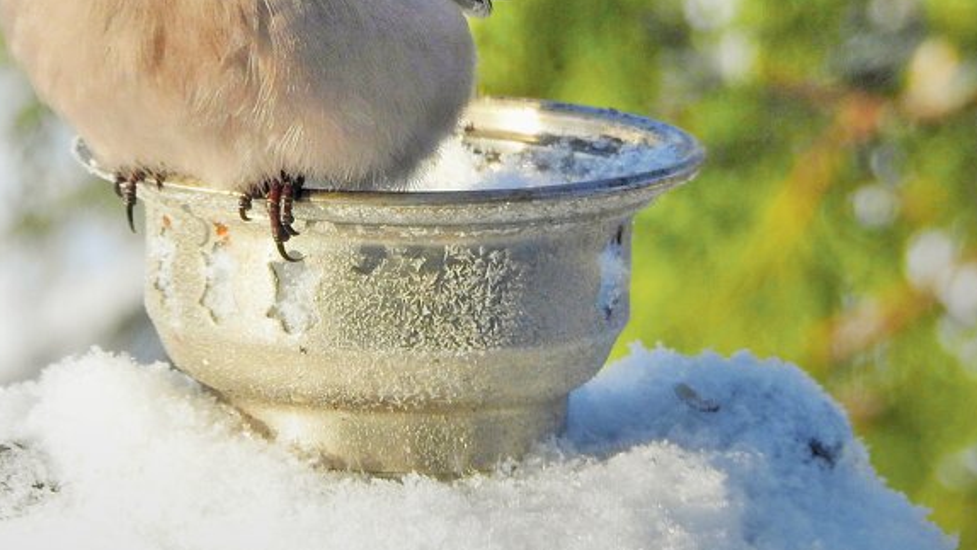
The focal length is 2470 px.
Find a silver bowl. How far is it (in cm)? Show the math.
Location: (417, 292)
Endpoints: (172, 356), (697, 171)
Size in pixels = √((697 − 172)² + (356 − 171)²) = 557 px
Real size ≈ 10.5 cm
Distance = focal length × real size ÷ size in pixels = 2470 × 10.5 ÷ 557 = 46.6 cm
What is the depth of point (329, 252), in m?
0.463
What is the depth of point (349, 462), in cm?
47.6
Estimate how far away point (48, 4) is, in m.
0.503
